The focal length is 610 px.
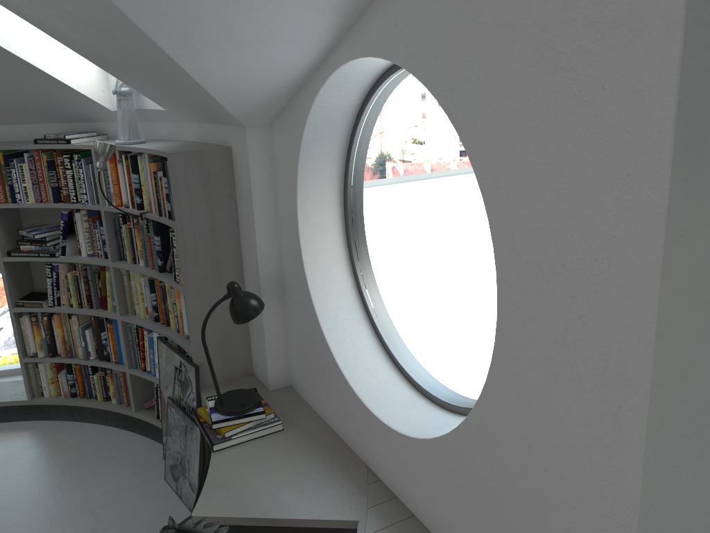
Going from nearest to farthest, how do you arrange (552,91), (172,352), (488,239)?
(552,91), (172,352), (488,239)

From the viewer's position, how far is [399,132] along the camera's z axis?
29140 mm

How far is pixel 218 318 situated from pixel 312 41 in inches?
71.7

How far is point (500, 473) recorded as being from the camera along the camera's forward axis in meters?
1.92

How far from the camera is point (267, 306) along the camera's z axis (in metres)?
3.38

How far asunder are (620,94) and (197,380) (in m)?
2.83

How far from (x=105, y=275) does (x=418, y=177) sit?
16.9 m

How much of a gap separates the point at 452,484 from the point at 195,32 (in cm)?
178

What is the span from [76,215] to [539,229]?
11.5ft

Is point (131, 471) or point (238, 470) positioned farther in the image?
point (131, 471)

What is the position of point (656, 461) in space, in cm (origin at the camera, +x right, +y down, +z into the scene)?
(71, 50, 145)

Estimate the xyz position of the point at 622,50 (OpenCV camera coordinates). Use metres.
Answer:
(0.56, -0.41, 1.29)

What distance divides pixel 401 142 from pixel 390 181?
9.48 meters

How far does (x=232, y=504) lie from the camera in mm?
2572

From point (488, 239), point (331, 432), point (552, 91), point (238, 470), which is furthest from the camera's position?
point (488, 239)

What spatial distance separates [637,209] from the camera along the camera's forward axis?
132 cm

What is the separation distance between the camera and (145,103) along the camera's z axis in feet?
12.4

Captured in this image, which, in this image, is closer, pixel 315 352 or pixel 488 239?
pixel 315 352

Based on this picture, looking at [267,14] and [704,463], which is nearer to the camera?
[704,463]

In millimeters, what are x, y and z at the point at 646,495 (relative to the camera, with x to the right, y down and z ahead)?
(695, 590, 1465)

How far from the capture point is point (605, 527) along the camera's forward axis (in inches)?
61.4

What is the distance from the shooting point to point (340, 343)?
9.79 feet

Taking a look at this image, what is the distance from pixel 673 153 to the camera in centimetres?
123
